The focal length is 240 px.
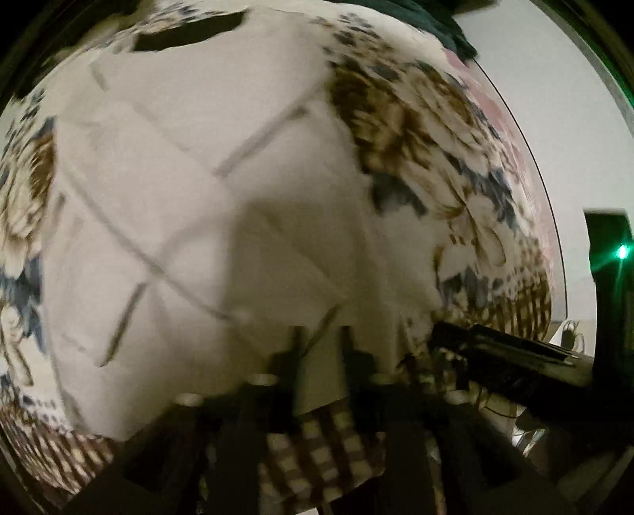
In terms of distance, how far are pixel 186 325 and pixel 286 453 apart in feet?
0.429

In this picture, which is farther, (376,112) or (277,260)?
(376,112)

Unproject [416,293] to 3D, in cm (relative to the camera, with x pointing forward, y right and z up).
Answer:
(19.4, 8.5, -2.1)

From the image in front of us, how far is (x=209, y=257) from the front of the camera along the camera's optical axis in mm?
156

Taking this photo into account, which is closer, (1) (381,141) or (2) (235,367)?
(2) (235,367)

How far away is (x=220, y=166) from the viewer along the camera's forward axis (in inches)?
6.50

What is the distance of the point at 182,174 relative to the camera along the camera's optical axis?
6.22 inches

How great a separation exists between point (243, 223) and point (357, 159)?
0.357 ft

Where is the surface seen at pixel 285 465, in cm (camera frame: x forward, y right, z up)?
(15.3, -2.6, -16.5)

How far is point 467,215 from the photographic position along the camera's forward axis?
21.9cm

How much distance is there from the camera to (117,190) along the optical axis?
0.144 meters

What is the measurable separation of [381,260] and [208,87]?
23.0 centimetres

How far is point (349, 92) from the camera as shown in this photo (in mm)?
198

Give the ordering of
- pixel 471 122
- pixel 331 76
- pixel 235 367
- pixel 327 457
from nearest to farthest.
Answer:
pixel 235 367
pixel 327 457
pixel 331 76
pixel 471 122

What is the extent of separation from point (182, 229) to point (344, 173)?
134 millimetres

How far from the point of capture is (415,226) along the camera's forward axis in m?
0.198

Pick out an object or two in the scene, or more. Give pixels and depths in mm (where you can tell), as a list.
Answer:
- dark green cloth (436, 23)
- dark strip (190, 31)
- pale garment (178, 190): 156 mm

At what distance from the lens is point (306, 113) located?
0.187 meters
